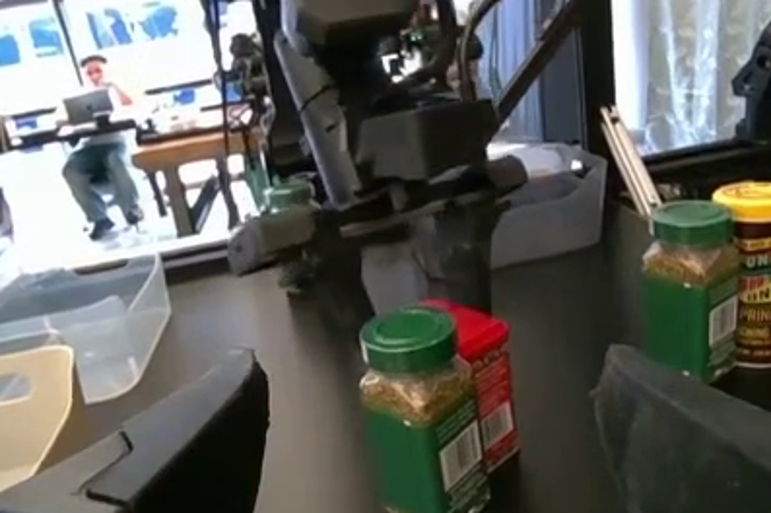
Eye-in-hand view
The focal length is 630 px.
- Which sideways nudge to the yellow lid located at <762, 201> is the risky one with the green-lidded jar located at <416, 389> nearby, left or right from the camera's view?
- left
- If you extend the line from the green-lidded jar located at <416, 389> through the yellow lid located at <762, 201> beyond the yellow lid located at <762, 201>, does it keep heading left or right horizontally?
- right
